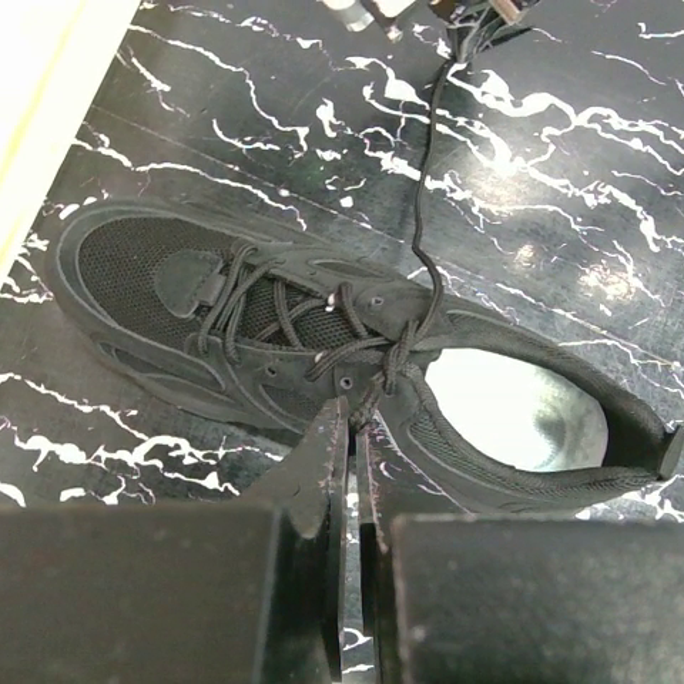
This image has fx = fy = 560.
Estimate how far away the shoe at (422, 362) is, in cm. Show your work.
Physical size ≈ 25.7 cm
Edge pixels: (62, 235), (677, 452)
Apparent size = √((677 - 62)² + (452 - 235)²) = 652 px
Depth = focal length × physical size / apparent size = 560 × 25.7 / 652 = 22.1 cm
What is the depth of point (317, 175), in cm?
31.8
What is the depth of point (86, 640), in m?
0.030
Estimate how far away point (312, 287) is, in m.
0.213
